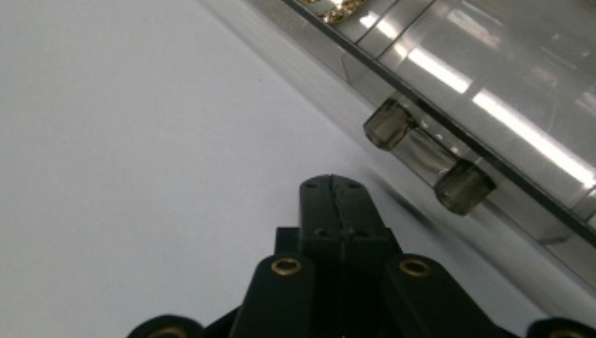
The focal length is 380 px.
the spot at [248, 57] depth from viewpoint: 13.7 centimetres
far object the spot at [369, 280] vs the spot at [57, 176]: the spot at [57, 176]
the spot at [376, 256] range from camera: 7.2 centimetres
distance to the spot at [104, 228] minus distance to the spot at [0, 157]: -2.2 centimetres
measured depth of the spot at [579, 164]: 10.1 centimetres
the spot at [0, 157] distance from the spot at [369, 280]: 16.6 centimetres
